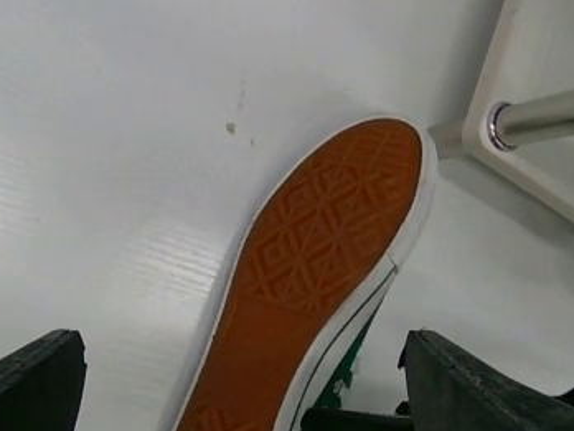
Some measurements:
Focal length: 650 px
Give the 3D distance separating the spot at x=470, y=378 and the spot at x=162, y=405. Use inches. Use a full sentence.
Between the spot at x=470, y=378 and the spot at x=162, y=405, the distance is 11.1 inches.
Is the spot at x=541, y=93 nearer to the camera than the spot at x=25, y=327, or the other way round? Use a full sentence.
The nearer to the camera, of the spot at x=25, y=327 and the spot at x=541, y=93, is the spot at x=25, y=327.
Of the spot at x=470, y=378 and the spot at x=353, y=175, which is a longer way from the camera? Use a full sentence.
Of the spot at x=470, y=378 and the spot at x=353, y=175, the one farther from the camera is the spot at x=353, y=175.
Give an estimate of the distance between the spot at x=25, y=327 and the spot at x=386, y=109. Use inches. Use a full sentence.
The spot at x=386, y=109 lies at a distance from the spot at x=25, y=327 of about 10.6 inches.
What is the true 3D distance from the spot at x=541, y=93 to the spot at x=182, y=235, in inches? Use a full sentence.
The Euclidean distance from the spot at x=541, y=93 to the spot at x=182, y=235 measures 9.7 inches.
